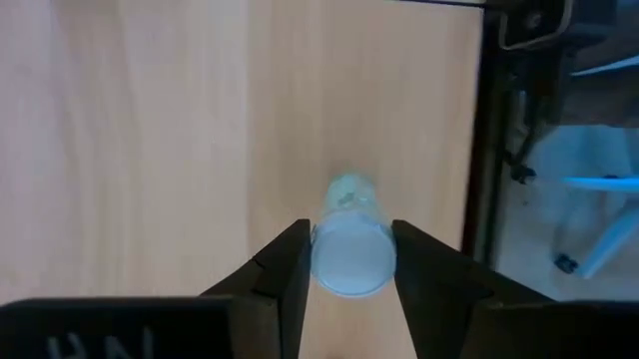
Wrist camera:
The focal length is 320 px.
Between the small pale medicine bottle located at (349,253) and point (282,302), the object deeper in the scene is the small pale medicine bottle located at (349,253).
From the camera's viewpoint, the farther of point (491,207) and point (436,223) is point (491,207).
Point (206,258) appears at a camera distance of 16.3 centimeters.
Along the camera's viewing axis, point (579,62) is 17.2 centimeters out.
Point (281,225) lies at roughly 16.4 centimeters from the camera.
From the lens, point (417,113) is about 16.3 centimeters away.
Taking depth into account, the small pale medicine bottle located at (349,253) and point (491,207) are 15.6 centimeters apart.
